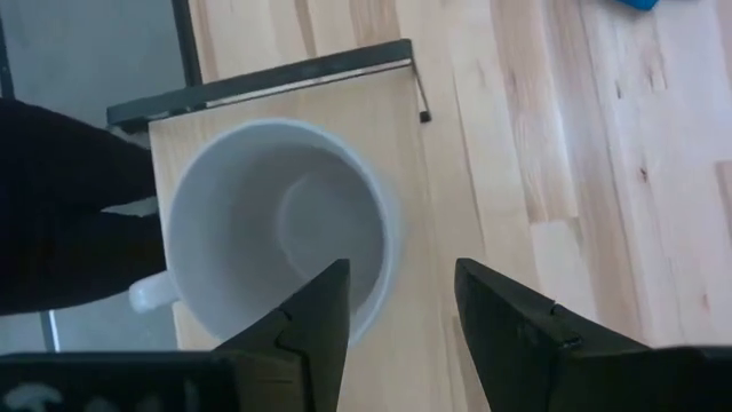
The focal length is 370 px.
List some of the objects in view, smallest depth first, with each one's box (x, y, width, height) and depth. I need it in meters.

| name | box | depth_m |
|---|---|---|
| white mug | [129, 119, 272, 225] | 0.221 |
| light wooden board | [151, 69, 297, 343] | 0.233 |
| black metal bar | [108, 39, 308, 91] | 0.234 |
| light wooden board | [189, 0, 543, 412] | 0.341 |
| black metal bar | [172, 0, 30, 87] | 0.423 |

